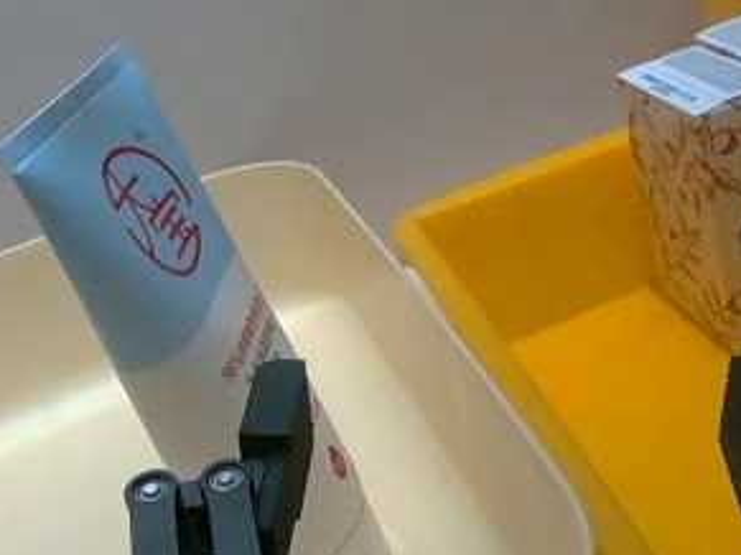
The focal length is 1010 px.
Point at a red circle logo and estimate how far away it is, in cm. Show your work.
Position in the image: (148, 197)
Edge pixels: (120, 148), (192, 268)
Size in the image = sqrt((192 - 120)**2 + (268 - 148)**2) = 140 px
True size ~ 3.7 cm
Depth = focal length * true size / size in the image = 1010 * 3.7 / 140 = 26.7 cm
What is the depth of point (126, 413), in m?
0.449
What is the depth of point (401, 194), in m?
0.509
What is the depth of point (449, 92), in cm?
50.0
